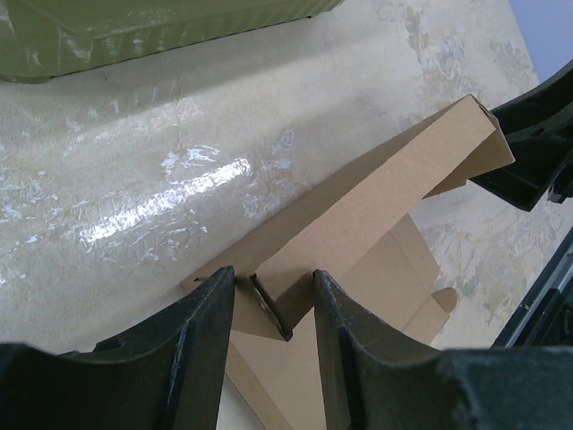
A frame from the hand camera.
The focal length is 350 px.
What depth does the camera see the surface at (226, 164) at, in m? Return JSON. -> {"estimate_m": 0.28}
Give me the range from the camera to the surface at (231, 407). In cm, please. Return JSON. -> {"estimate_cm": 25}
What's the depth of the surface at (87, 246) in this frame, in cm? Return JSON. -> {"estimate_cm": 22}
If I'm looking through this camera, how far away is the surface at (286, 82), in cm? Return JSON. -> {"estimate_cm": 32}
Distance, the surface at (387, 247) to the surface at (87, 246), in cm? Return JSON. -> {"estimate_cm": 25}
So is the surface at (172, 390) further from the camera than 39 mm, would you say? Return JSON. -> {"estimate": true}
